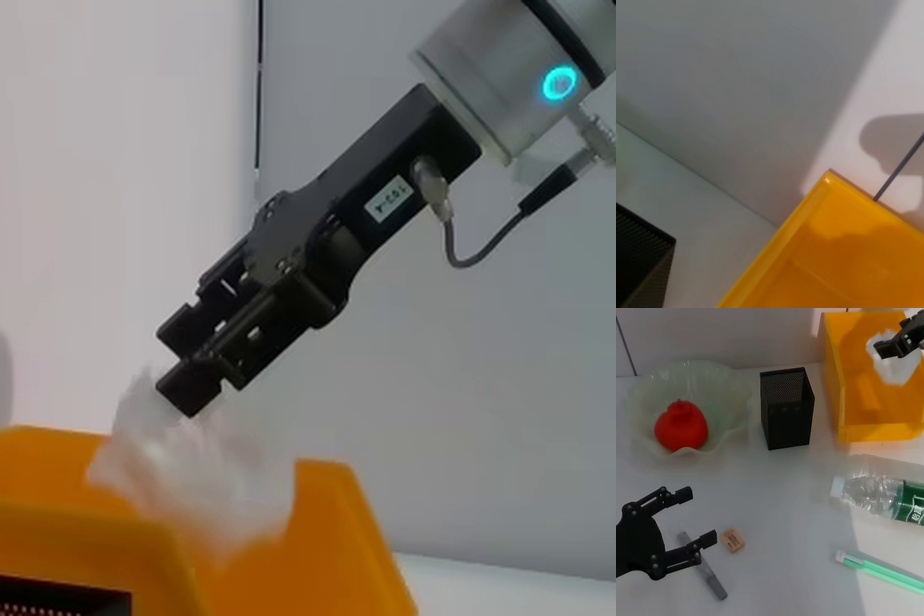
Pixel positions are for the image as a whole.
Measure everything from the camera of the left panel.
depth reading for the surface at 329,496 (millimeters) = 558
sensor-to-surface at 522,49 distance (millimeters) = 438
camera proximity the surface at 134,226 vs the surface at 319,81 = surface at 134,226
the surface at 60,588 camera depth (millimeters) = 408
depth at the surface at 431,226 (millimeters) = 893
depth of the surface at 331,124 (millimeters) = 916
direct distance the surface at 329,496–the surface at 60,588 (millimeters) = 172
